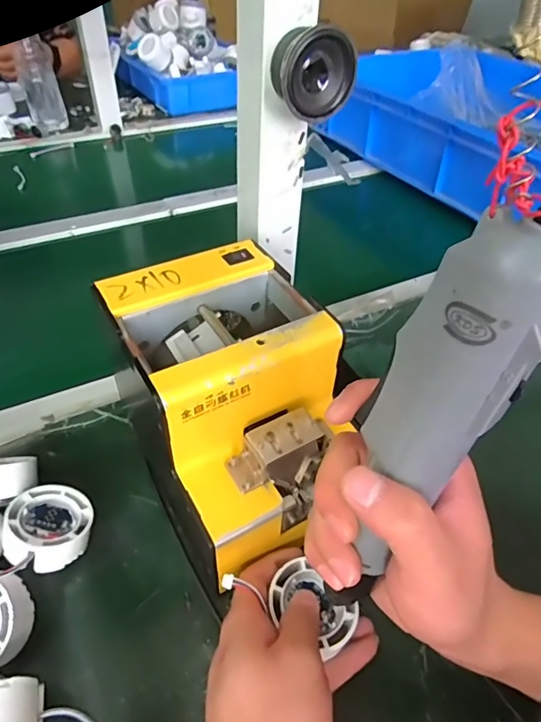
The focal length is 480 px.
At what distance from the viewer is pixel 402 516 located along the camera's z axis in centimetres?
17.5

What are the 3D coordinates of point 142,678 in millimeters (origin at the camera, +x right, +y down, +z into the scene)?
(-76, 187, 283)

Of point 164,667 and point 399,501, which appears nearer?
point 399,501

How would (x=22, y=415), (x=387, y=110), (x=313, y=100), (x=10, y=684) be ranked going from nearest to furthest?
1. (x=10, y=684)
2. (x=313, y=100)
3. (x=22, y=415)
4. (x=387, y=110)

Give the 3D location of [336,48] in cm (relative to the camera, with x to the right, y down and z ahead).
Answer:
(4.2, -19.9, 30.6)

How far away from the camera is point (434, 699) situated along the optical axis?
282 millimetres

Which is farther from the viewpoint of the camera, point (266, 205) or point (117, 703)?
point (266, 205)

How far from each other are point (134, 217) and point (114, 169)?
336 mm

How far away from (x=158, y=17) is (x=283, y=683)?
1.307 metres

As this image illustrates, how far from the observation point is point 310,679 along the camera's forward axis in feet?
0.720

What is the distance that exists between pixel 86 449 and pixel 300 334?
223 mm

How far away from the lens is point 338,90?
0.316 m

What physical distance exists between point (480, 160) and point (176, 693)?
2.308ft

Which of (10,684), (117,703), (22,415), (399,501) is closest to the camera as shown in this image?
(399,501)

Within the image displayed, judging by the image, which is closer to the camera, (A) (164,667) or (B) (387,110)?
(A) (164,667)

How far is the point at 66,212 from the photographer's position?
104.3 centimetres

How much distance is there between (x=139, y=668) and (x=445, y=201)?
712 millimetres

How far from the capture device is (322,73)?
12.40 inches

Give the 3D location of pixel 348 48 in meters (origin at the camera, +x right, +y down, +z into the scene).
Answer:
(0.049, -0.199, 0.305)

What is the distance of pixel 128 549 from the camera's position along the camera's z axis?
13.52 inches

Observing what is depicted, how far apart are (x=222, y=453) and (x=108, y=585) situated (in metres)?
0.122

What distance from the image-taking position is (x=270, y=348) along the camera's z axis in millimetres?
288

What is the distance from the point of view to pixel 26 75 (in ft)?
2.887
